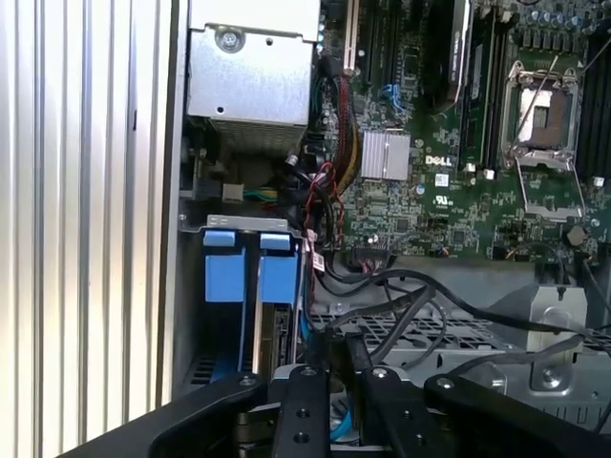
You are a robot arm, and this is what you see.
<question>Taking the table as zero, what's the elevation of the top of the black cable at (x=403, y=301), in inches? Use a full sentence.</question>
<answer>Measured up from the table, the highest point of the black cable at (x=403, y=301) is at 2.1 in.</answer>
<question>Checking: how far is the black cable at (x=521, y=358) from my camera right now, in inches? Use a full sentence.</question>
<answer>From where the picture was taken, the black cable at (x=521, y=358) is about 10.1 in away.</answer>
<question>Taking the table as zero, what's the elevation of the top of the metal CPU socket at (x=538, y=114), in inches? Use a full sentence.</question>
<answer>Measured up from the table, the highest point of the metal CPU socket at (x=538, y=114) is at 2.1 in.</answer>
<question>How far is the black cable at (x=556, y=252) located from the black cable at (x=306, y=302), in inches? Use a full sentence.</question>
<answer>The actual distance between the black cable at (x=556, y=252) and the black cable at (x=306, y=302) is close to 10.7 in.</answer>
